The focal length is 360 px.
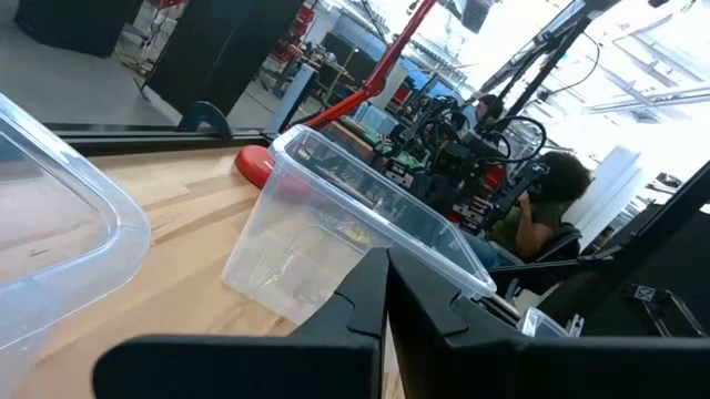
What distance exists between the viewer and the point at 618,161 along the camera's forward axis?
415.5cm

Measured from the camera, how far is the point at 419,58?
4.72 metres

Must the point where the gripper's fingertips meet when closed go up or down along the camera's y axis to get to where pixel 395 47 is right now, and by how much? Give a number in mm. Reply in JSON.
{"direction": "up", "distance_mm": 319}

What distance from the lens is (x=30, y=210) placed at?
29.1cm

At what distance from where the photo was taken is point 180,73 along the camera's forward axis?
116.87 inches

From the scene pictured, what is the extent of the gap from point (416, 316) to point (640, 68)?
5.24m

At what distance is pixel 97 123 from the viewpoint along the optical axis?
7.082 ft

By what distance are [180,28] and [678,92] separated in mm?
5010

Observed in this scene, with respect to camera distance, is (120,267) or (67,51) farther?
(67,51)

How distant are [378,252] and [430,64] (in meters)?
5.04

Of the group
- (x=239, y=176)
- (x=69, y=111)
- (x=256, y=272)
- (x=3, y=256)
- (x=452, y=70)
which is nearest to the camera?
(x=3, y=256)

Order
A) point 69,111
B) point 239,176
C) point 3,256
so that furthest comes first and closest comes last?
point 69,111 → point 239,176 → point 3,256

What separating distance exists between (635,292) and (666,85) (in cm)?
462.2

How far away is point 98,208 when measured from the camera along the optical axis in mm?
133

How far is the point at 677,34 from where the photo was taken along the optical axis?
3403mm

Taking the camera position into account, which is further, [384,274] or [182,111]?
[182,111]

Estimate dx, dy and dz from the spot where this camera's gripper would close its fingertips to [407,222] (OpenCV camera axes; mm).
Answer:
(56, 7, 367)

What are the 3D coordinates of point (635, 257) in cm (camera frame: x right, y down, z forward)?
(52.0, 10.3, 66.6)

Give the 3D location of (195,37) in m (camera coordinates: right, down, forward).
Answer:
(-1.326, -1.358, 2.915)

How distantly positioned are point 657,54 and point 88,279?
5065 millimetres

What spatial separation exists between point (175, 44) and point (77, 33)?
0.67 metres

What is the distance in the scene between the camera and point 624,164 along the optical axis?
4.14 m

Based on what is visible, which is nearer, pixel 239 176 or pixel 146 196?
pixel 146 196

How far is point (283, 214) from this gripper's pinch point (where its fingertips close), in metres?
0.22

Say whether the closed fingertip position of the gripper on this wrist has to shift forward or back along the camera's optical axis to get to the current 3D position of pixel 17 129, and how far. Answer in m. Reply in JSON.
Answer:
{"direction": "forward", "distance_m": 0.028}

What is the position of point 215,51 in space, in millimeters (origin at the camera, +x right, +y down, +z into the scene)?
(-1143, -1219, 2871)

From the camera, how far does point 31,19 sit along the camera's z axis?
7.980 feet
